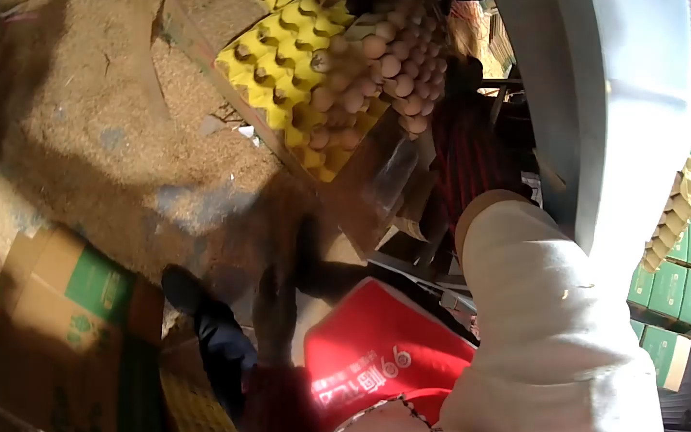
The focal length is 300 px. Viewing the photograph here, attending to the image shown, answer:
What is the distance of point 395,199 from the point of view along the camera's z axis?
692 millimetres

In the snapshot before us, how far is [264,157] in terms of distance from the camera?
0.791 metres

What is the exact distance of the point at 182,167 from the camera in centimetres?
66.5

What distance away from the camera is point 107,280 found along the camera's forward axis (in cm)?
51.5

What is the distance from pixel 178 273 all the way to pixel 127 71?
54.5cm

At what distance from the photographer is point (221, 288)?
79.5 cm

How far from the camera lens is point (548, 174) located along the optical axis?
7.77 inches

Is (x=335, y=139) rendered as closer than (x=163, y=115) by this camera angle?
Yes

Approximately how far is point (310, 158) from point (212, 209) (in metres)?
0.406

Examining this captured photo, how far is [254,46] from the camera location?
15.17 inches

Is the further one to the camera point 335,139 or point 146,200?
point 146,200

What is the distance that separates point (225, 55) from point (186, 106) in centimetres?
36.2

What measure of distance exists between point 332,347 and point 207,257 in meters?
0.447

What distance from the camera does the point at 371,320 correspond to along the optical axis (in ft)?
1.780

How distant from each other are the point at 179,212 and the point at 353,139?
1.636 feet

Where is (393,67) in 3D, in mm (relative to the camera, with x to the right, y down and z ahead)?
(86, -263, 474)

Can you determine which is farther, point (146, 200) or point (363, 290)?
point (146, 200)

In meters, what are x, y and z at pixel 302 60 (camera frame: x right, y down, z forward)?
(-0.070, -0.259, 0.440)

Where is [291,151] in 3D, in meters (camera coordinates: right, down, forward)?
(-0.091, -0.108, 0.487)

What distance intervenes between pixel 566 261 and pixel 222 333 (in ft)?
2.164

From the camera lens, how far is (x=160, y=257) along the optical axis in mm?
663
